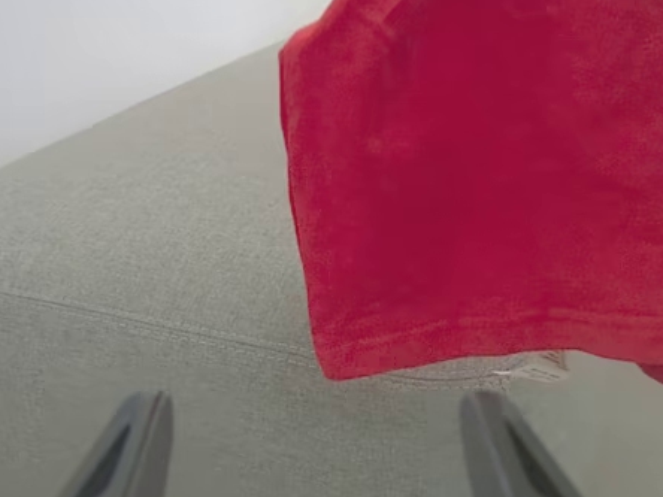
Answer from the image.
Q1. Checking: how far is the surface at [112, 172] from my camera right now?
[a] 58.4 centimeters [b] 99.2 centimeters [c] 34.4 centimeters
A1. a

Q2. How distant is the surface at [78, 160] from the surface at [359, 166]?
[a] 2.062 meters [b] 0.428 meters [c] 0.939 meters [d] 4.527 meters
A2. b

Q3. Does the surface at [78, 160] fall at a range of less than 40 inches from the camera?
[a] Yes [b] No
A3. a

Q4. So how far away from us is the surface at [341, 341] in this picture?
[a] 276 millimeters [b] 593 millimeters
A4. a

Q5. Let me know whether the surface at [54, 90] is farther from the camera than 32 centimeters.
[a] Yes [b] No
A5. a

